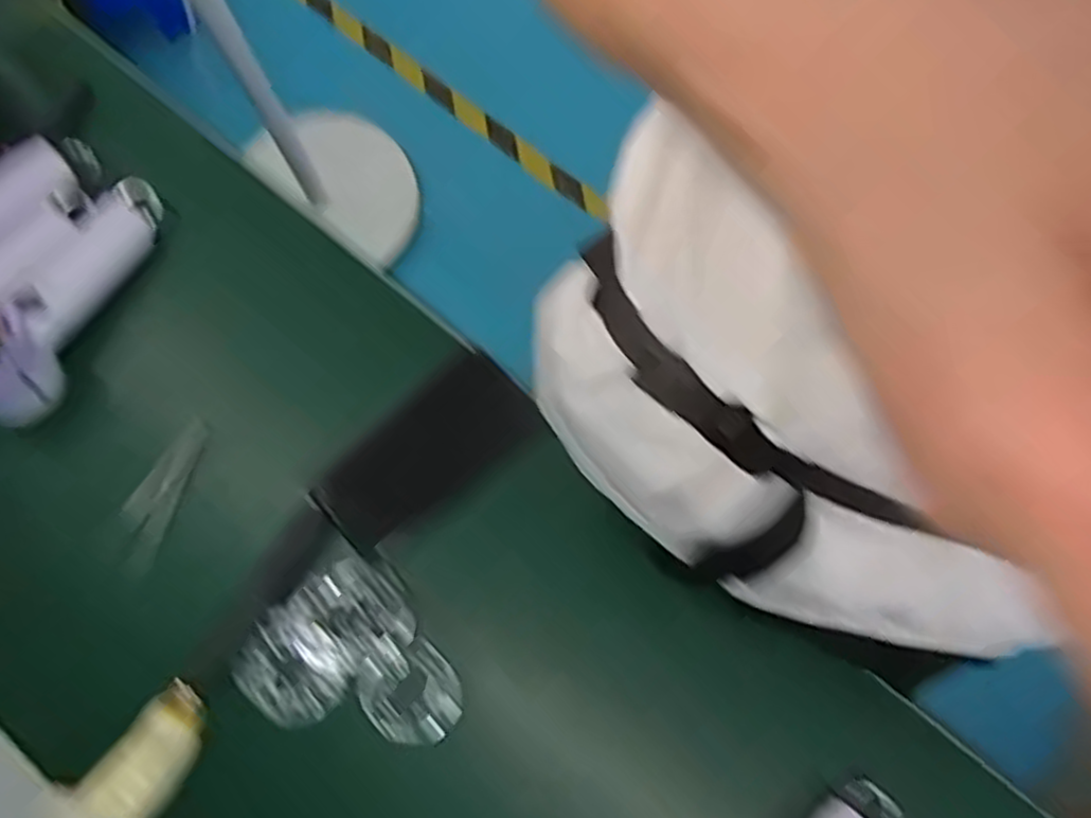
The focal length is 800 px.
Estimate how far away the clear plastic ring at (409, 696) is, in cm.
53.0
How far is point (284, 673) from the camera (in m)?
0.520
